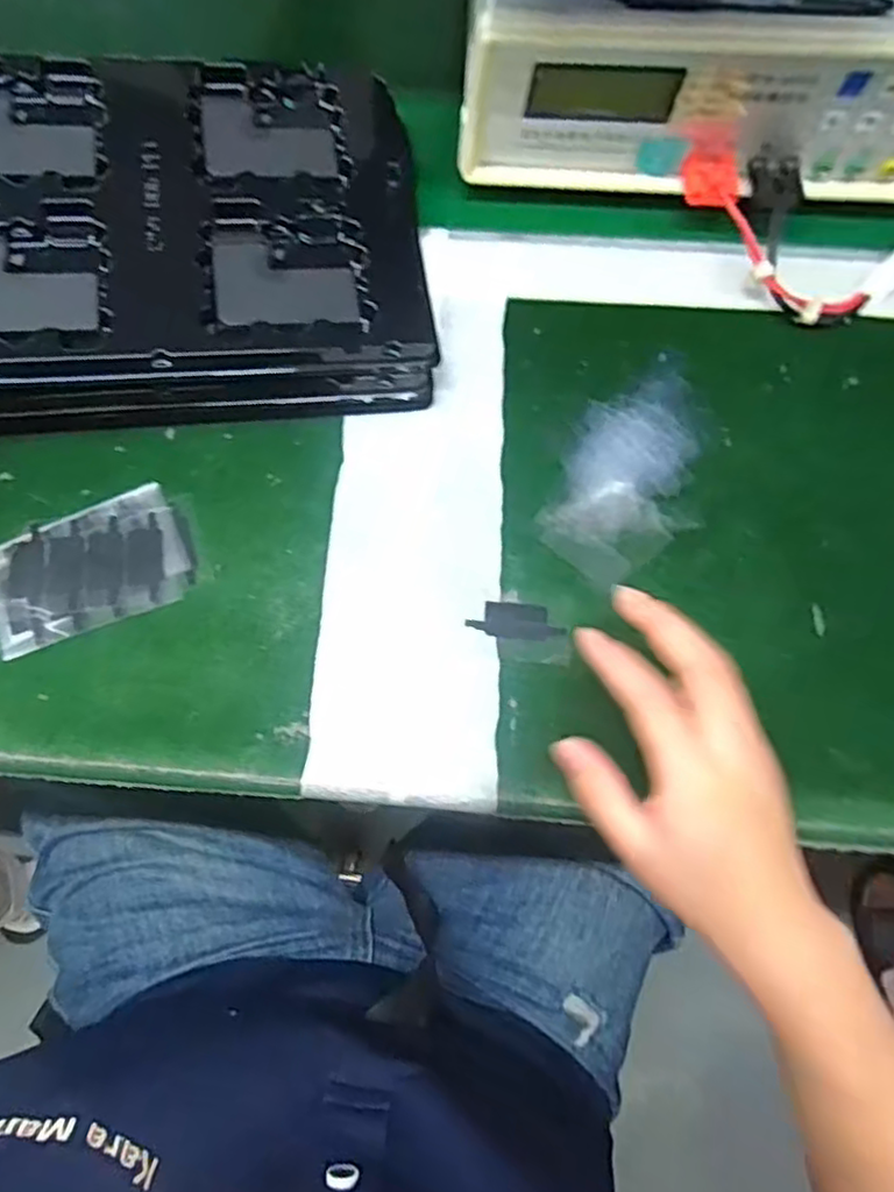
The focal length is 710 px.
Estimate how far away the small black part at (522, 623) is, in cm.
36.7
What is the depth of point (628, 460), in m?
0.393
